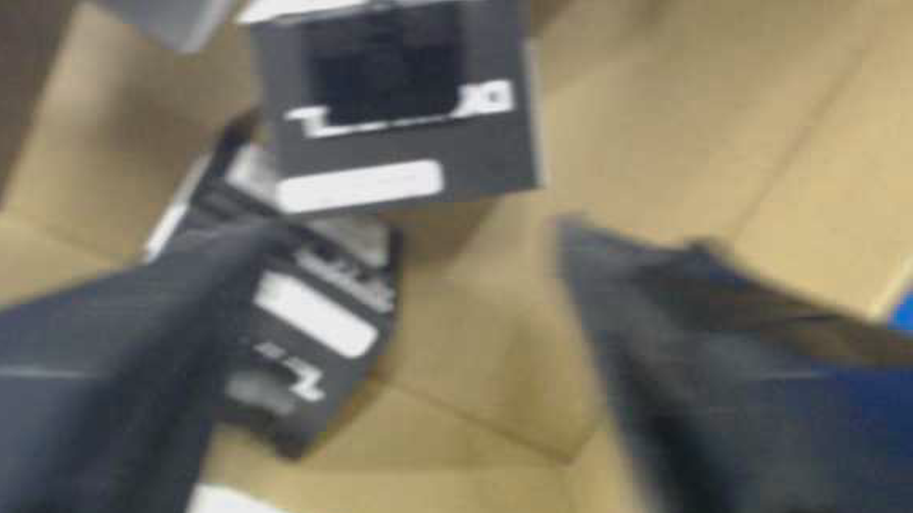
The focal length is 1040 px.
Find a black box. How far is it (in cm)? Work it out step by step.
Pixel: (394, 54)
Edge pixels: (263, 94), (530, 60)
Apparent span = √((530 − 263)² + (94 − 60)²) = 269 px
Real span ≈ 5.7 cm
Distance = focal length × real span ÷ apparent span = 1040 × 5.7 ÷ 269 = 22.0 cm
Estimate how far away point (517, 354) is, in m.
0.31
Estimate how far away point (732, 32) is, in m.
0.27
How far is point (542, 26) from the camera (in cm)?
26.9
